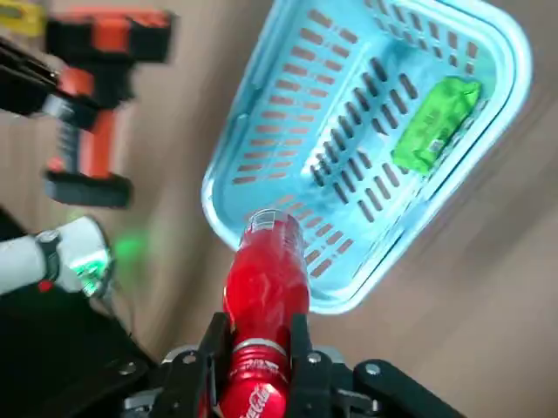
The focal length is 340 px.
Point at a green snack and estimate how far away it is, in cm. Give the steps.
Position in the image: (452, 99)
Edge pixels: (418, 110), (452, 133)
Size in the image = sqrt((452 - 418)^2 + (133 - 110)^2) = 41 px
True size ≈ 4.8 cm
Distance = focal length * true size / size in the image = 340 * 4.8 / 41 = 39.8 cm
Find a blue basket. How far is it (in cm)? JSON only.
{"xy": [340, 76], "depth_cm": 46.1}
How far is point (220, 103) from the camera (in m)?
0.604
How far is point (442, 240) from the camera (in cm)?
46.0
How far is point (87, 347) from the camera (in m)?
0.895
